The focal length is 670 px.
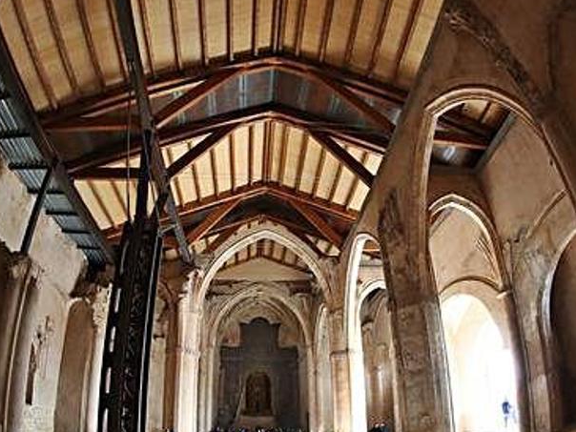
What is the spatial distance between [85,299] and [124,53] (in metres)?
9.27

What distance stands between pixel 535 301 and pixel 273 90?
7.75m

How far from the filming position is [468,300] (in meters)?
21.2

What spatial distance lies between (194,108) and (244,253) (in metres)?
11.9

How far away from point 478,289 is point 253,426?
678 inches

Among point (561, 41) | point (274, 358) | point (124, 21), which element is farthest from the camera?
point (274, 358)

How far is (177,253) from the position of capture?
23.4 m

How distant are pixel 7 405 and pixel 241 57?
8531mm

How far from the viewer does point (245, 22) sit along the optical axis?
13572 millimetres

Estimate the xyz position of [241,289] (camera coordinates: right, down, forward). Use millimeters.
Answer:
(-1867, 2959, 27062)

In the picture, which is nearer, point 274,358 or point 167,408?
point 167,408

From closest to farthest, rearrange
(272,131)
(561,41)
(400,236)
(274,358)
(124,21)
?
1. (561,41)
2. (124,21)
3. (400,236)
4. (272,131)
5. (274,358)

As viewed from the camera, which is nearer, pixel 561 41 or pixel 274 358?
pixel 561 41

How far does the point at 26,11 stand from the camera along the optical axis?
1082 cm

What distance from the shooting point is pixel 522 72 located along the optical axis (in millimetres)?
8846

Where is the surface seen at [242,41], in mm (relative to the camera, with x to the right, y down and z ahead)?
(-958, -3686, 14150)

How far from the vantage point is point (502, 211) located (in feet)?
49.4

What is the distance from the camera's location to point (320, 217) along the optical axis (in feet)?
71.0

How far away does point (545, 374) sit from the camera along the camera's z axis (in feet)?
46.4

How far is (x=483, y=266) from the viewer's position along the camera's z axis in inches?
675

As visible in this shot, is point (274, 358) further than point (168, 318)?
Yes

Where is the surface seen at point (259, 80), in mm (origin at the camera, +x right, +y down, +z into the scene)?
(-672, -3228, 15987)

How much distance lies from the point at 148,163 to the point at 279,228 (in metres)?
11.8
